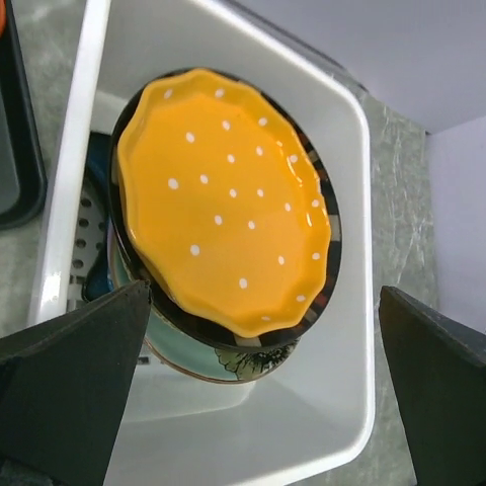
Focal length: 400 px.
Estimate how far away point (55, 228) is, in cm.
19.9
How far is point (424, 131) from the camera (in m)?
0.891
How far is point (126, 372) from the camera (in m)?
0.127
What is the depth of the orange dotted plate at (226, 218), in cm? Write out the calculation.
Real size ~ 18.8 cm
Edges: (188, 72), (257, 335)
Apparent size = sqrt((257 - 188)**2 + (335 - 72)**2) = 272 px
Distance from the camera = focal length * real size / apparent size = 400 * 18.8 / 272 = 27.6 cm
